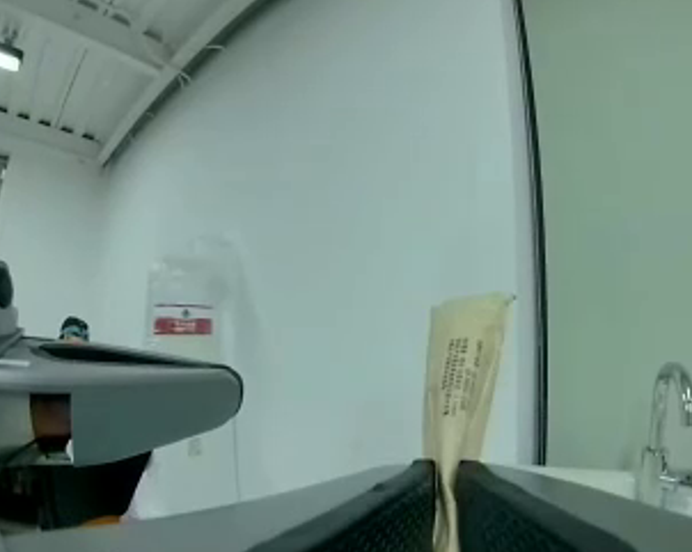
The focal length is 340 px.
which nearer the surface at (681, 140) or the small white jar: not found
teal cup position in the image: not found
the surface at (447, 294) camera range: 28.0 in
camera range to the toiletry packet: 4.5 in
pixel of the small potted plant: not in frame
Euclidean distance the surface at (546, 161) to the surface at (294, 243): 30.1 in
